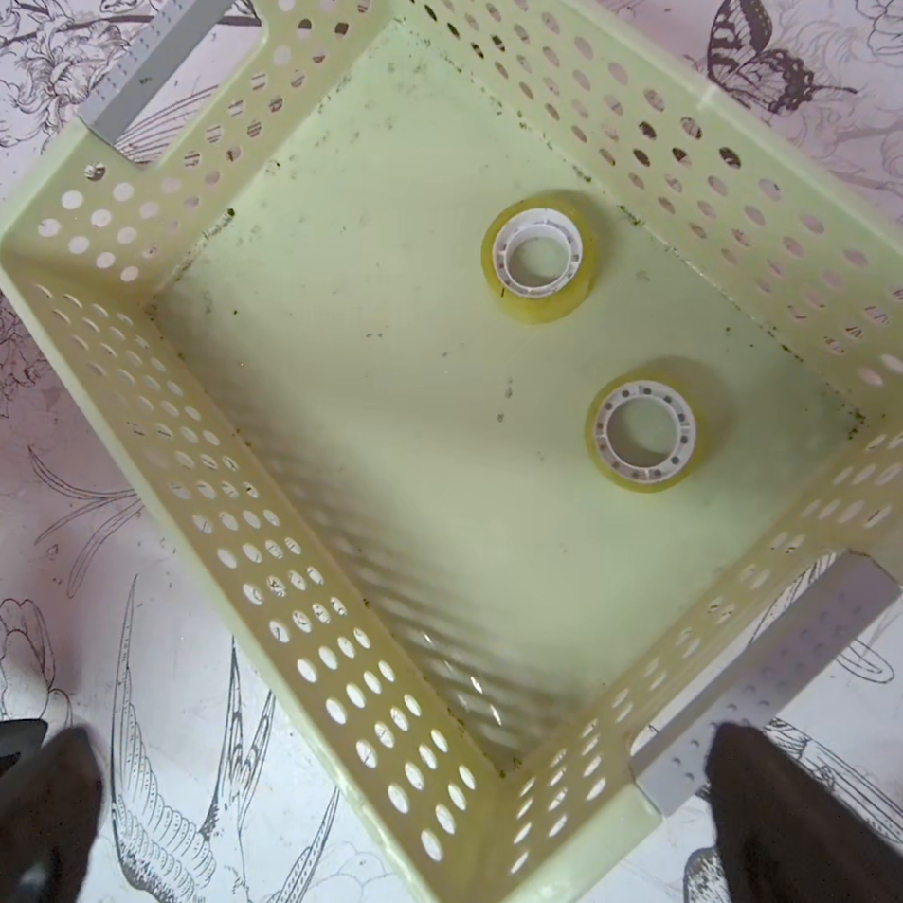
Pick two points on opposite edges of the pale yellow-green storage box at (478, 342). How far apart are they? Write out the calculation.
Actual size: about 20.9 cm
Edge pixels: (216, 603), (727, 96)
Size in pixels = sqrt((727 - 216)^2 + (603 - 96)^2) = 720 px
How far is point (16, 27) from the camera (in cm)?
39.2
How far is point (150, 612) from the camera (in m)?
0.304
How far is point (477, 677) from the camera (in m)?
0.258
